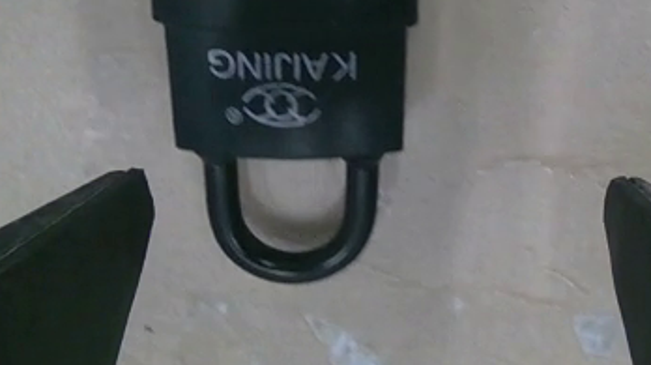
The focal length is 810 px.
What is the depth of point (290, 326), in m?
0.221
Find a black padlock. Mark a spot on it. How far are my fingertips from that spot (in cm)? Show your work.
Where the fingertips would meet: pixel (375, 197), depth ≈ 14.8 cm
Black padlock: pixel (281, 0), depth ≈ 16.6 cm
Forward = object depth - fingertip depth = 16.6 - 14.8 = 1.8 cm
Right of the fingertips ≈ -2.0 cm
Down from the fingertips ≈ -3.7 cm
Straight-line distance = sqrt(forward^2 + right^2 + down^2) = sqrt(1.8^2 + (-2.0)^2 + (-3.7)^2) = 4.6 cm
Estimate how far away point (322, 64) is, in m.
0.172
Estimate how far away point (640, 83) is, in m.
0.204
